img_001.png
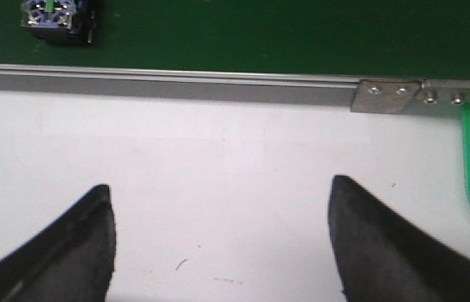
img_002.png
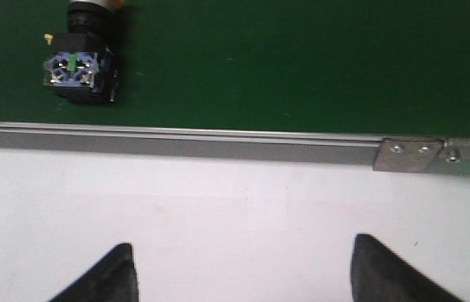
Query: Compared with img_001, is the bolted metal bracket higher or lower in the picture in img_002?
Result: lower
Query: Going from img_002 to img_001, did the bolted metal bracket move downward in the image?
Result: no
